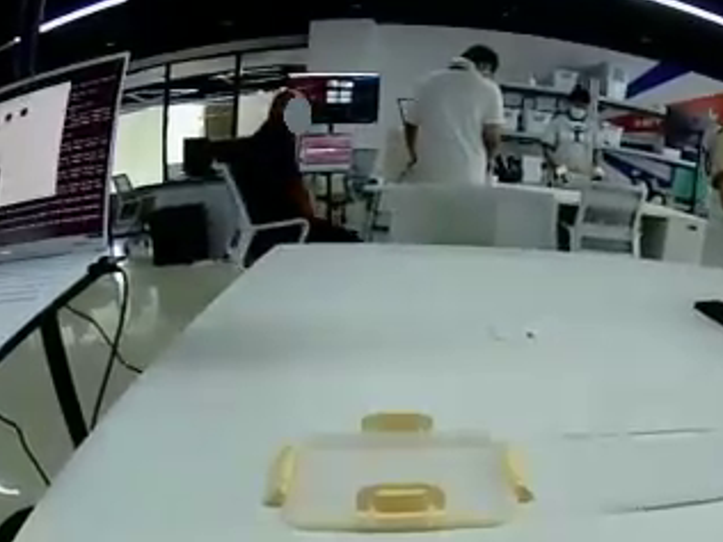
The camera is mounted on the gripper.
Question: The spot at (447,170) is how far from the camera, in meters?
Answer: About 2.655 meters.

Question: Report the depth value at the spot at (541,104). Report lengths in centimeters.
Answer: About 529.6 centimeters.

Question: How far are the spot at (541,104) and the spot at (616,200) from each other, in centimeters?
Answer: About 282.2 centimeters.

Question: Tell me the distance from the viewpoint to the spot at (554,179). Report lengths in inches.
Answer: About 168.7 inches.

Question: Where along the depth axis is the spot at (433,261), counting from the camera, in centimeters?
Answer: About 103.8 centimeters.

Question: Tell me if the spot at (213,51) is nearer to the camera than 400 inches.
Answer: Yes.

